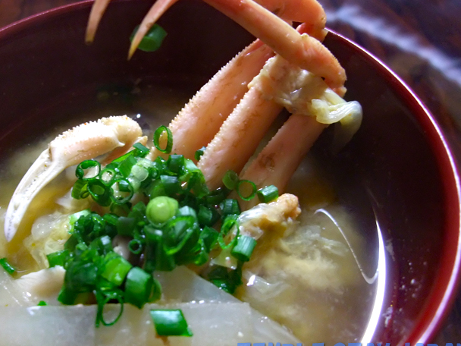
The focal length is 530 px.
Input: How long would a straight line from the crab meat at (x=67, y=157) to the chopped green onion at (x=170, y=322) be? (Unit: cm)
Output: ~4.9 cm
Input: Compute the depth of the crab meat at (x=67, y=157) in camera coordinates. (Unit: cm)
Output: About 13.0 cm.
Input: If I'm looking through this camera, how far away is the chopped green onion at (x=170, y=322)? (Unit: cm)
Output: That's 10.2 cm.
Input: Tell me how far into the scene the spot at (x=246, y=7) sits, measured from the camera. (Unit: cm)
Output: Looks like 10.7 cm.
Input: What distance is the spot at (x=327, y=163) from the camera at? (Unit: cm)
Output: 14.5 cm, roughly.
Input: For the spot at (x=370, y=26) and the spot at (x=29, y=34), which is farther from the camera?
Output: The spot at (x=370, y=26) is more distant.
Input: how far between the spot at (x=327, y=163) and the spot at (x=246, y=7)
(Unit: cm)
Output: approx 5.7 cm
